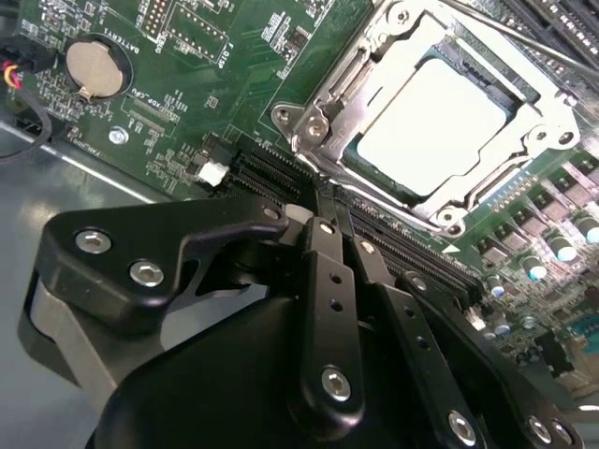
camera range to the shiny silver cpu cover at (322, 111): 136 mm
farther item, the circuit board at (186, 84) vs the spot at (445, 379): The circuit board at (186, 84)
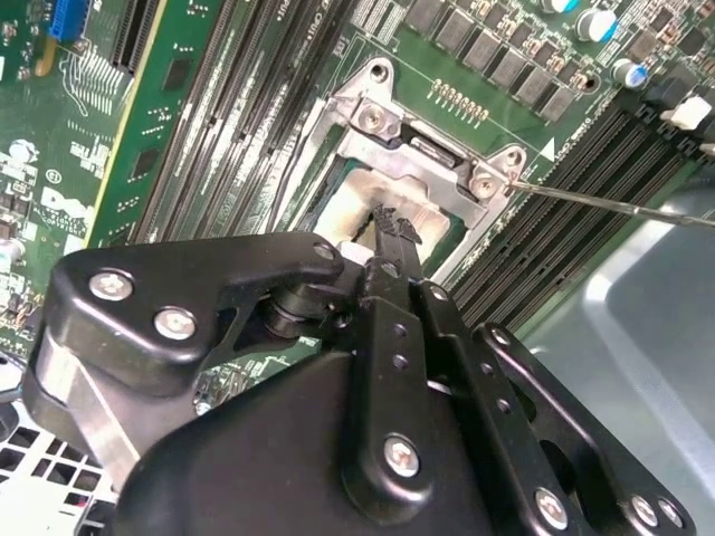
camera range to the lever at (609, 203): 116 mm
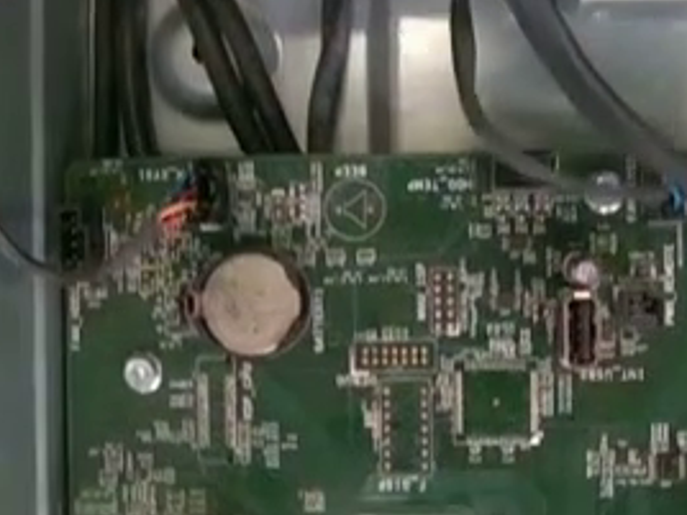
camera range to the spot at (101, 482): 215 mm
